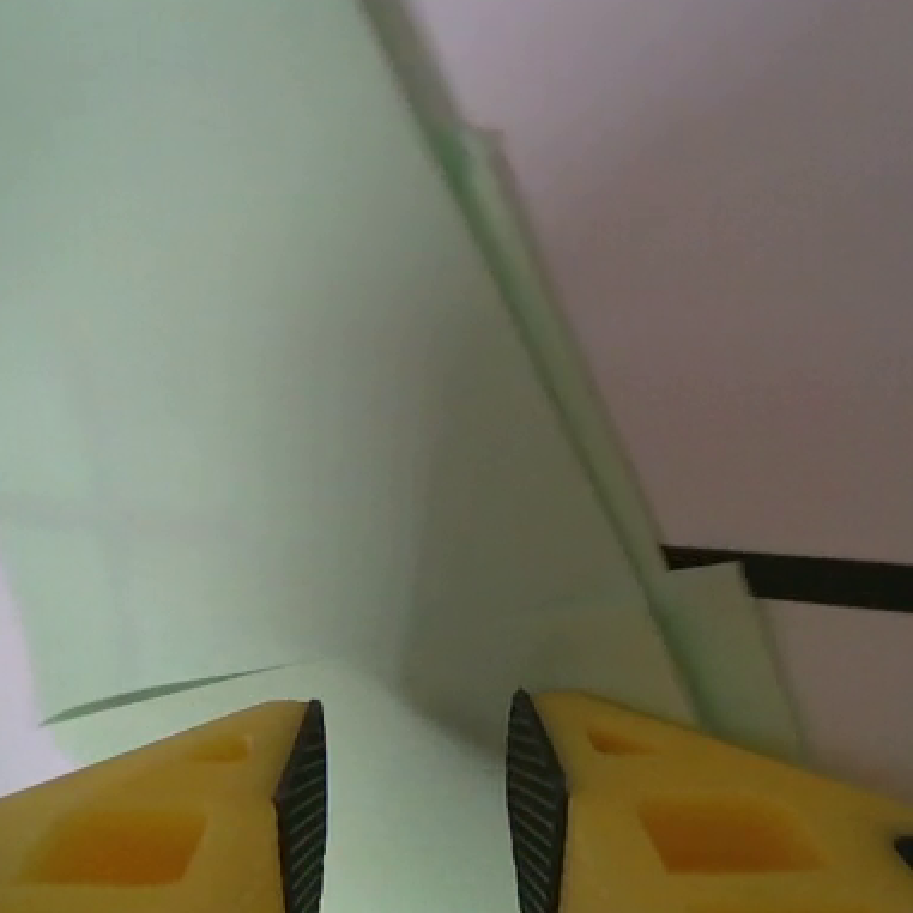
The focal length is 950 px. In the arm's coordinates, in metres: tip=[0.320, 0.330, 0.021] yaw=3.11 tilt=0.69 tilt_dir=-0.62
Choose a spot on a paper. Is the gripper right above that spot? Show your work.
Paper: at (233, 341)
Going straight down, the gripper lands at: (460, 717)
Offset right in the image ≈ -0.028 m
Offset up in the image ≈ 0.039 m
Image right, in the arm's axes = (cos(yaw), sin(yaw)) = (cos(3.11), sin(3.11)) = (-1.000, 0.032)
Image up, in the arm's axes = (-sin(yaw), cos(yaw)) = (-0.032, -1.000)
Move = offset right · image right + offset up · image up = -0.028 · (-1.000, 0.032) + 0.039 · (-0.032, -1.000) = (0.027, -0.040) m
Target = tip + move = (0.320, 0.330) + (0.027, -0.040) = (0.347, 0.290) m
Distance to move = √(0.027² + (-0.040)²) = 0.048 m
Lined up (within 0.02 m)? 0.048 ≥ 0.02, so no
